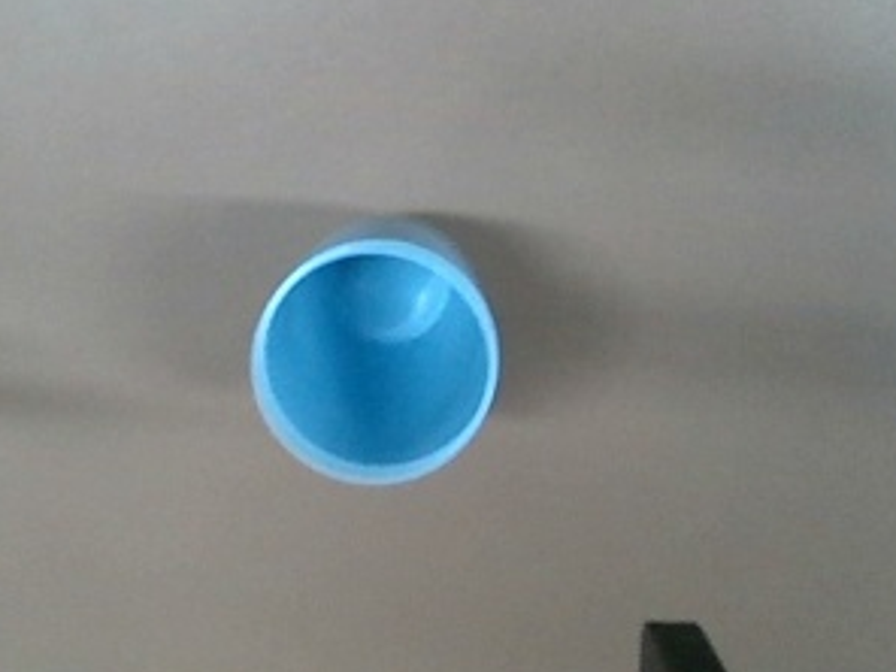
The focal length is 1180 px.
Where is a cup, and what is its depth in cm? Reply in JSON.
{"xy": [376, 349], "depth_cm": 47.1}
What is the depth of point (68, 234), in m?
0.475
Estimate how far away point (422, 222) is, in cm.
46.6
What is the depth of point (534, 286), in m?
0.470
